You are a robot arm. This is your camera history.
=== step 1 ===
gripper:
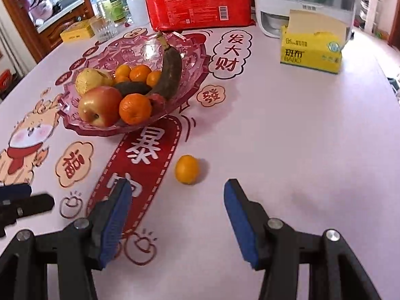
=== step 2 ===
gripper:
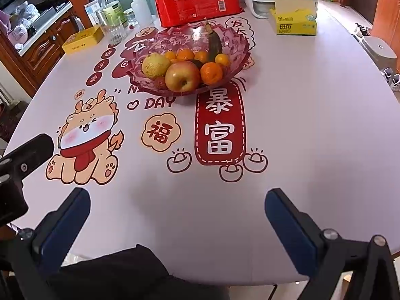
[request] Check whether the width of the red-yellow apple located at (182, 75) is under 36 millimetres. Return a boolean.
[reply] false
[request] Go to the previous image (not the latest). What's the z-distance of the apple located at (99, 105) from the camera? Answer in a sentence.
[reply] The apple located at (99, 105) sits about 270 millimetres away.
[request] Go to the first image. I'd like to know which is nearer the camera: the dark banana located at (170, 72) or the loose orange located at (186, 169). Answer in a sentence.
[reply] That would be the loose orange.
